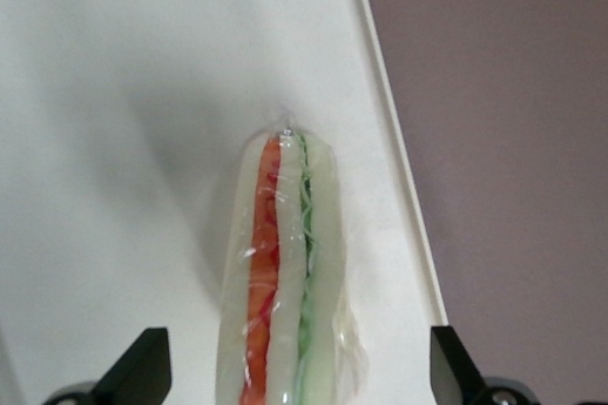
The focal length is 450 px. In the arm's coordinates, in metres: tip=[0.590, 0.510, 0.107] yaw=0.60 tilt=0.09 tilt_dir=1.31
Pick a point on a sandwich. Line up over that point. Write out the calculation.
Sandwich: at (281, 294)
Where the gripper would land: (304, 293)
Offset right in the picture ≈ -0.009 m
Offset up in the picture ≈ 0.000 m
Picture right, in the arm's axes = (cos(yaw), sin(yaw)) = (cos(0.60), sin(0.60)) = (0.825, 0.565)
Picture up, in the arm's axes = (-sin(yaw), cos(yaw)) = (-0.565, 0.825)
Move = offset right × picture right + offset up × picture up = -0.009 × (0.825, 0.565) + 0.000 × (-0.565, 0.825) = (-0.007, -0.005) m
Goal = tip + move = (0.590, 0.510) + (-0.007, -0.005) = (0.583, 0.505) m
Length of the move = √((-0.007)² + (-0.005)²) = 0.009 m
Lined up already (within 0.02 m)? 0.009 < 0.02, so yes
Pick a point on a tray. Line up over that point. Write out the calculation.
Tray: at (93, 129)
Where the gripper would land: (304, 293)
Offset right in the picture ≈ -0.115 m
Offset up in the picture ≈ 0.076 m
Picture right, in the arm's axes = (cos(yaw), sin(yaw)) = (cos(0.60), sin(0.60)) = (0.825, 0.565)
Picture up, in the arm's axes = (-sin(yaw), cos(yaw)) = (-0.565, 0.825)
Move = offset right × picture right + offset up × picture up = -0.115 × (0.825, 0.565) + 0.076 × (-0.565, 0.825) = (-0.138, -0.002) m
Goal = tip + move = (0.590, 0.510) + (-0.138, -0.002) = (0.452, 0.508) m
Length of the move = √((-0.138)² + (-0.002)²) = 0.138 m
Lined up already (within 0.02 m)? 0.138 ≥ 0.02, so no
